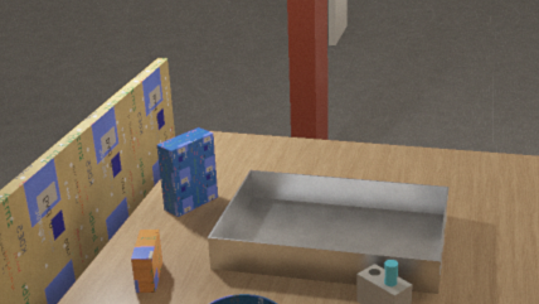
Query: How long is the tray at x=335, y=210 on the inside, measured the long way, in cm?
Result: 33 cm
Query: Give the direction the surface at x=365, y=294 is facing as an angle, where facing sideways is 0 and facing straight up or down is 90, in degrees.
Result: 0 degrees
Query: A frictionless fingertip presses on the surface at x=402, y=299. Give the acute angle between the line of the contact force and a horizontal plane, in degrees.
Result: 1 degree
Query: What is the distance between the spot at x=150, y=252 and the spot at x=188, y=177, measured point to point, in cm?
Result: 22 cm
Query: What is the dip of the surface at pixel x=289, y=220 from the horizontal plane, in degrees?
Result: 0 degrees
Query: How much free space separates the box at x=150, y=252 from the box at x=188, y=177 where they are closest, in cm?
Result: 13 cm
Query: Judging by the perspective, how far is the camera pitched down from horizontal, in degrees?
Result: 25 degrees
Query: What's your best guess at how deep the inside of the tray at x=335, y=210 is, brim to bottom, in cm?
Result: 5 cm
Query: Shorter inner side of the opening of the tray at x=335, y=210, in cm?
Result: 22 cm
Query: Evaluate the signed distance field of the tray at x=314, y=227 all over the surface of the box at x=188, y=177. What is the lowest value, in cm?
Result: 6 cm
